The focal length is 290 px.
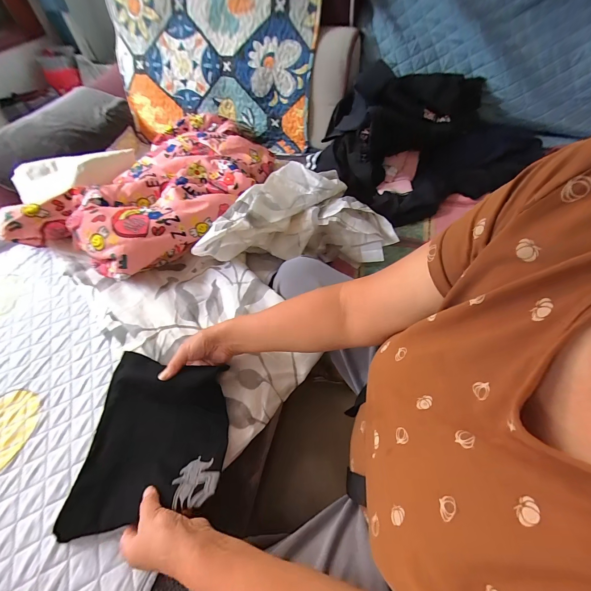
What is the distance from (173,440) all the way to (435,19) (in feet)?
3.613

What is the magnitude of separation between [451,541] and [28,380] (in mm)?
707

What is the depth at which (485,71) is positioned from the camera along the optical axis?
776mm

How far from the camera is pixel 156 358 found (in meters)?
0.556

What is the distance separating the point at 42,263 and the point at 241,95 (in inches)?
29.99

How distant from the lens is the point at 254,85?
89.9 cm

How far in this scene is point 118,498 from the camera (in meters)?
0.415

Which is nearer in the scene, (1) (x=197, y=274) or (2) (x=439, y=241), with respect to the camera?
(2) (x=439, y=241)

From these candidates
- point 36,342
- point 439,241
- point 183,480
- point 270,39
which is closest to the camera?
point 439,241

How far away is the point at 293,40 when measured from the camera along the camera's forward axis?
0.805 m

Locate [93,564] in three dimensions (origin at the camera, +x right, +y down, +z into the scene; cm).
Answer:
(-26.6, 35.4, 38.3)

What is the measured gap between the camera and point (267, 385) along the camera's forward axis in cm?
50.4

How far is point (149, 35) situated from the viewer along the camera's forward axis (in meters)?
0.958

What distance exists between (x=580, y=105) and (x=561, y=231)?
0.964 metres

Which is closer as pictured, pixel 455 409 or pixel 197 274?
pixel 455 409

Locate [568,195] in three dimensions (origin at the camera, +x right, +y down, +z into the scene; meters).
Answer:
(0.175, -0.064, 0.187)

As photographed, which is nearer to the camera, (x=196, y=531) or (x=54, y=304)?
(x=196, y=531)

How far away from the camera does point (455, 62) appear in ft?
2.564

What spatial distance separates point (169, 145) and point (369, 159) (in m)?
0.572

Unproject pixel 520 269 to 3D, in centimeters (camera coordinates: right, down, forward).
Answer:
(16.2, -1.9, 21.0)

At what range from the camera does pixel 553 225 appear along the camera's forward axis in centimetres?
19.3

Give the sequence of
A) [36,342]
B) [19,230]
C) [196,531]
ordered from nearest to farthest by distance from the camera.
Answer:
[196,531] → [36,342] → [19,230]

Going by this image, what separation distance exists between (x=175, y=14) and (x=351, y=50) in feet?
2.034
